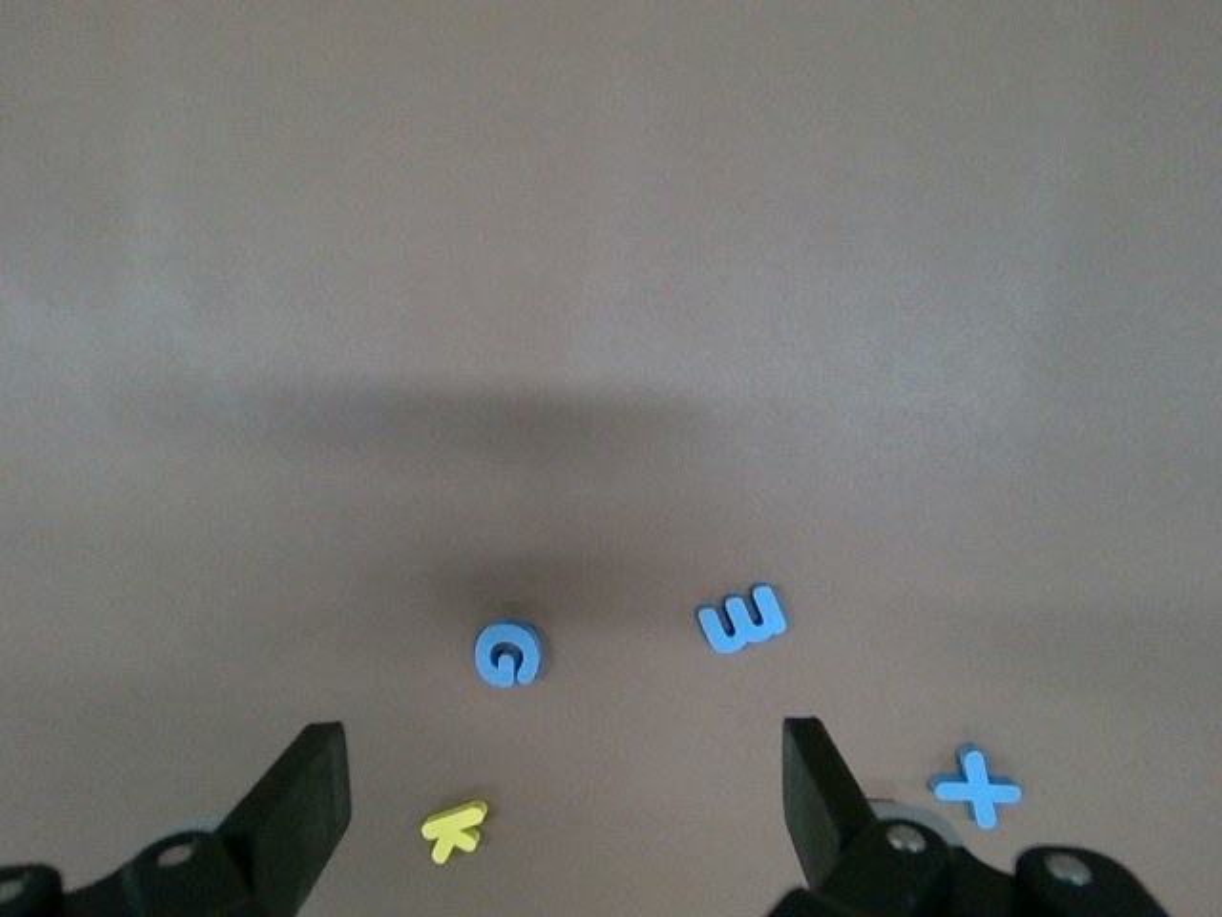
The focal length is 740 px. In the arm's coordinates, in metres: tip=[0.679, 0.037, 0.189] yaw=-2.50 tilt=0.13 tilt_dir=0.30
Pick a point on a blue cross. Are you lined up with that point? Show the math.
Blue cross: pixel (982, 791)
Going straight down, the gripper lands at: (636, 556)
Error right in the picture ≈ 0.161 m
Error up in the picture ≈ -0.107 m
Picture right, in the arm's axes = (cos(yaw), sin(yaw)) = (cos(-2.50), sin(-2.50)) = (-0.801, -0.598)
Picture up, in the arm's axes = (-sin(yaw), cos(yaw)) = (0.598, -0.801)
Move = error right × picture right + error up × picture up = 0.161 × (-0.801, -0.598) + (-0.107) × (0.598, -0.801) = (-0.193, -0.011) m
Target = tip + move = (0.679, 0.037) + (-0.193, -0.011) = (0.486, 0.026) m
Distance to move = √((-0.193)² + (-0.011)²) = 0.193 m
Lined up (within 0.02 m)? 0.193 ≥ 0.02, so no
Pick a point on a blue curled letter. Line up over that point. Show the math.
Blue curled letter: pixel (506, 648)
Going straight down, the gripper lands at: (636, 556)
Error right in the picture ≈ -0.064 m
Error up in the picture ≈ -0.046 m
Picture right, in the arm's axes = (cos(yaw), sin(yaw)) = (cos(-2.50), sin(-2.50)) = (-0.801, -0.598)
Picture up, in the arm's axes = (-sin(yaw), cos(yaw)) = (0.598, -0.801)
Move = error right × picture right + error up × picture up = -0.064 × (-0.801, -0.598) + (-0.046) × (0.598, -0.801) = (0.024, 0.075) m
Target = tip + move = (0.679, 0.037) + (0.024, 0.075) = (0.703, 0.112) m
Distance to move = √(0.024² + 0.075²) = 0.079 m
Lined up before moving (within 0.02 m)? 0.079 ≥ 0.02, so no
